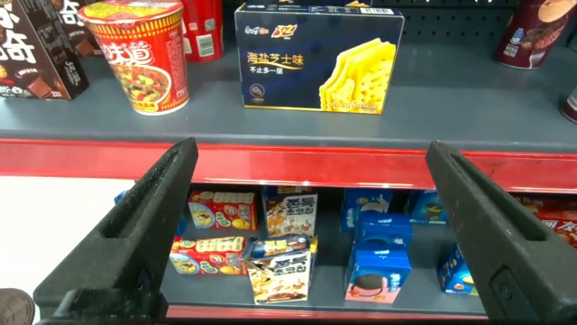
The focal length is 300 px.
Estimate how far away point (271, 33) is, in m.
0.29
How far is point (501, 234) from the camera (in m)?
0.08
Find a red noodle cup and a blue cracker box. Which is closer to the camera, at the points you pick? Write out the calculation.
Red noodle cup: at (135, 27), depth ≈ 26.6 cm
Blue cracker box: at (317, 50), depth ≈ 29.6 cm
Comparison: 26.6 < 29.6
Answer: red noodle cup
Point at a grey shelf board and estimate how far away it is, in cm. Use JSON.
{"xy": [467, 102], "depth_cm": 37.0}
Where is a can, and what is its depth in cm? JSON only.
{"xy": [539, 18], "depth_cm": 40.1}
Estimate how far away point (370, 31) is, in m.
0.28
